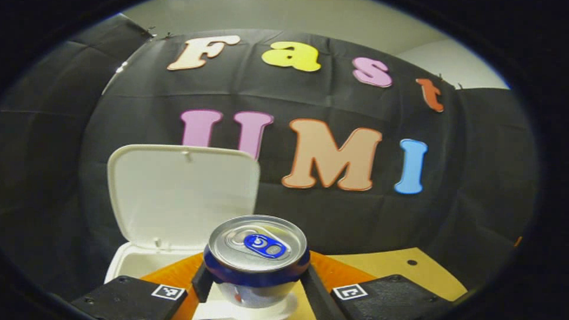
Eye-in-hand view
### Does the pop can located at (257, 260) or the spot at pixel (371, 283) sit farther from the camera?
pop can located at (257, 260)

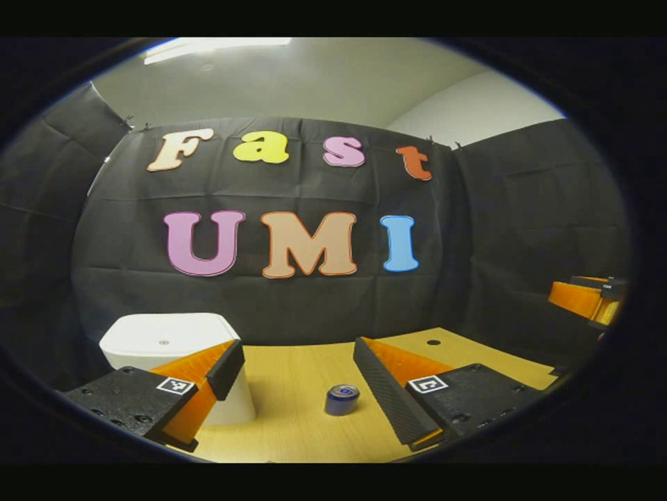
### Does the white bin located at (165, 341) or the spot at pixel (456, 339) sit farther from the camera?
spot at pixel (456, 339)

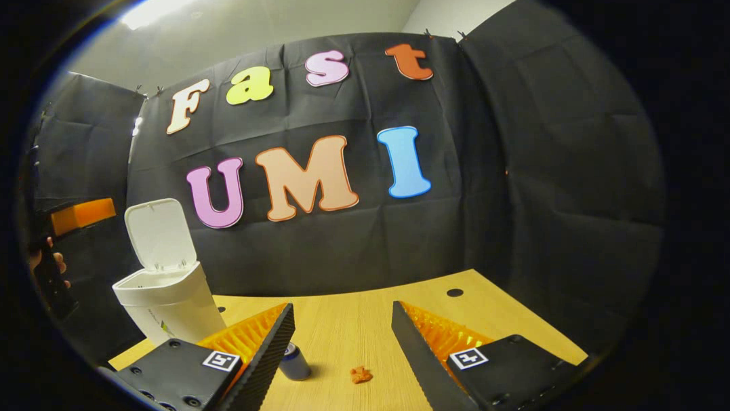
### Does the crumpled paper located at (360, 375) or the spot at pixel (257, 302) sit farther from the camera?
spot at pixel (257, 302)

